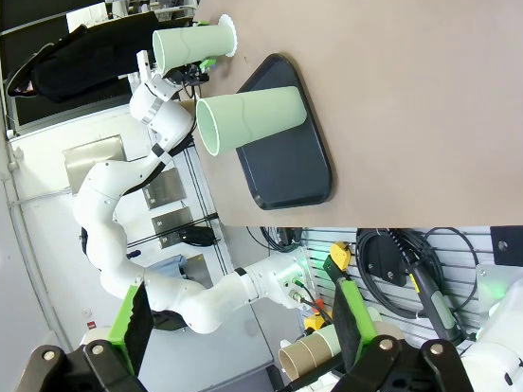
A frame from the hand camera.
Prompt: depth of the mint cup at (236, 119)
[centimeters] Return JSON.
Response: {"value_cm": 47.4}

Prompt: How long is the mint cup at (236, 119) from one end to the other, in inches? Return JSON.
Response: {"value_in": 6.6}

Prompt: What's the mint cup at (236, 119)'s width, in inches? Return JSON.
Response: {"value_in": 2.8}

